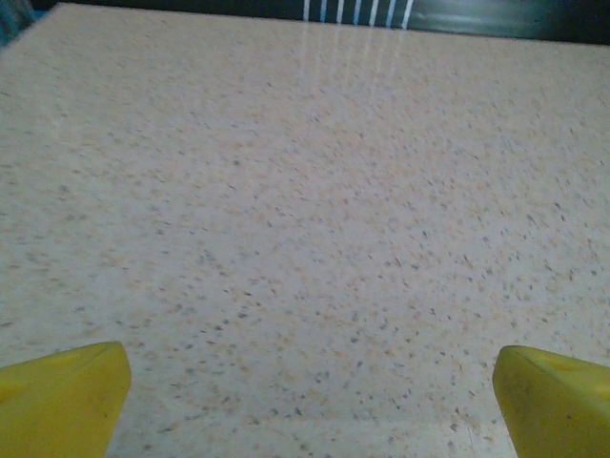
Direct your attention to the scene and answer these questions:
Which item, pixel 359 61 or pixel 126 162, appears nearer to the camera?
pixel 126 162

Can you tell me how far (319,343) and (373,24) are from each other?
1.232 ft

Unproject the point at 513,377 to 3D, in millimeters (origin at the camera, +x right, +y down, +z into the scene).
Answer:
(48, 34, 85)

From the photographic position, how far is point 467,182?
9.77 inches

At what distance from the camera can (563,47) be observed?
41.0 cm

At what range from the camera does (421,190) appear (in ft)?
0.788

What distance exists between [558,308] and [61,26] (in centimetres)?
47.1

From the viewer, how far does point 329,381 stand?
0.518ft

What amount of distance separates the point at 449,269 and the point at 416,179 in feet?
0.235

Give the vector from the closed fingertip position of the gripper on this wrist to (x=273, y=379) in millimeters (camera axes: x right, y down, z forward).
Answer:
(-15, 30, 64)

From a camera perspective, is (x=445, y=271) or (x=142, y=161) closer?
(x=445, y=271)

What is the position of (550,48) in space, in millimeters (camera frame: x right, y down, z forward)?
(271, -199, 405)

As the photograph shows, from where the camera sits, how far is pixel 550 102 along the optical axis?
32.8 cm

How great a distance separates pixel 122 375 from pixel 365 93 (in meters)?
0.287

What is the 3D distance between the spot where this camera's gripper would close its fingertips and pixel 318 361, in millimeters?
75

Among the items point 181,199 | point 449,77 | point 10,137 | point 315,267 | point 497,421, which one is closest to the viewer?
point 497,421

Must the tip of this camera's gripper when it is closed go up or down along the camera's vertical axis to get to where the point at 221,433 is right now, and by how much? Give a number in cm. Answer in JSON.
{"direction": "down", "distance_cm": 4.5}

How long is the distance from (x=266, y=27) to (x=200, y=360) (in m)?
0.353

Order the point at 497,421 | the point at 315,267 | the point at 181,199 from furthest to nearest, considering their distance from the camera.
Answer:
the point at 181,199
the point at 315,267
the point at 497,421

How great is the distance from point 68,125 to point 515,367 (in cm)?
29.7

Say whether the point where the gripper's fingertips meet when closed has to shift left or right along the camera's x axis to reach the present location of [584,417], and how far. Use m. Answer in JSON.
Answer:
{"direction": "right", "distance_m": 0.048}

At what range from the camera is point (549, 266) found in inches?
8.12

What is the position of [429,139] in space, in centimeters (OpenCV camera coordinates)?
(9.3, -6.6, 27.7)

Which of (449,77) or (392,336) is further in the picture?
(449,77)

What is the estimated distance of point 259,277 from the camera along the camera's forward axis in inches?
7.45

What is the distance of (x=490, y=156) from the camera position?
0.270 m

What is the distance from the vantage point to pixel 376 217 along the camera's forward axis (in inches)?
8.75
